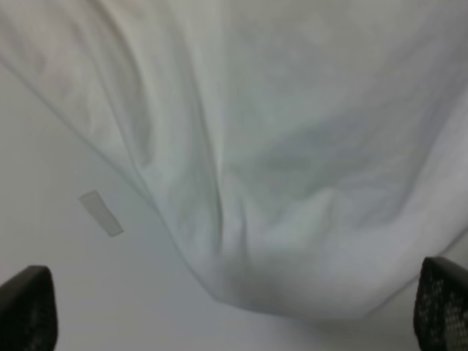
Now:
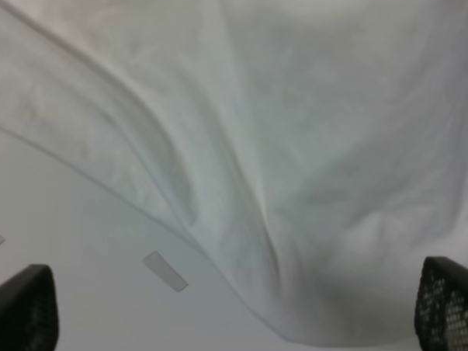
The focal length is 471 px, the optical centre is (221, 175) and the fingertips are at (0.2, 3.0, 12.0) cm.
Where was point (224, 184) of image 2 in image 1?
[186, 130]
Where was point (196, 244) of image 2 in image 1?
[143, 189]
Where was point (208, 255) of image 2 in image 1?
[152, 203]
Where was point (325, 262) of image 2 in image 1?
[269, 228]
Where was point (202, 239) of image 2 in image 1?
[151, 184]
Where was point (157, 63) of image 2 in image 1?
out of view
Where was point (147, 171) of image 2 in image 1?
[107, 101]
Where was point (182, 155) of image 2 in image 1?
[148, 91]
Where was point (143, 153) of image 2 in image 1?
[106, 80]
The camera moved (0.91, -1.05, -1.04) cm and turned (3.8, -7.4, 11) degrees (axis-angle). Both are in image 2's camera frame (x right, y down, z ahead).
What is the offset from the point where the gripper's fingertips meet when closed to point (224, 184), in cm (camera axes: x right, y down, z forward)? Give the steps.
In image 1: (186, 130)
Lens distortion: small
Without the rotation = (186, 130) rotated by (-3.8, 7.4, -11) degrees = (242, 163)
Shift in y = 163 − 184 = -21 px
Pixels from centre = 163 − 175 = -12 px
Depth = (focal length × move down − pixels from centre × move ahead) / shift = (471 × (-1.05) − (-12) × (-1.04)) / (-21) = (-494.55 − 12.48) / (-21) = -507.03 / (-21) = 24.1 cm
Right of the camera = (x − centre x) × depth / focal length = (224 − 221) × 24.1 / 471 = 0.2 cm
Down from the camera = (y − centre y) × depth / focal length = (184 − 175) × 24.1 / 471 = 0.5 cm
From the fingertips = (right, down, depth) − fingertips = (0.2, 0.5, 24.1) − (0.2, 3.0, 12.0) = (0.0, -2.5, 12.1) cm
If I closed now, would that point be between the fingertips? no
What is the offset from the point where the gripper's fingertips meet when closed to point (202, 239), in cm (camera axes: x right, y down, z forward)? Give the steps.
In image 1: (151, 184)
Lens distortion: small
Without the rotation = (151, 184) rotated by (-3.8, 7.4, -11) degrees = (218, 222)
Shift in y = 222 − 239 = -17 px
Pixels from centre = 222 − 175 = 47 px
Depth = (focal length × move down − pixels from centre × move ahead) / shift = (471 × (-1.05) − 47 × (-1.04)) / (-17) = (-494.55 − (-48.88)) / (-17) = -445.67 / (-17) = 26.2 cm
Right of the camera = (x − centre x) × depth / focal length = (202 − 221) × 26.2 / 471 = -1.1 cm
Down from the camera = (y − centre y) × depth / focal length = (239 − 175) × 26.2 / 471 = 3.6 cm
From the fingertips = (right, down, depth) − fingertips = (-1.1, 3.6, 26.2) − (0.2, 3.0, 12.0) = (-1.3, 0.6, 14.2) cm
If I closed now, would that point be between the fingertips? no
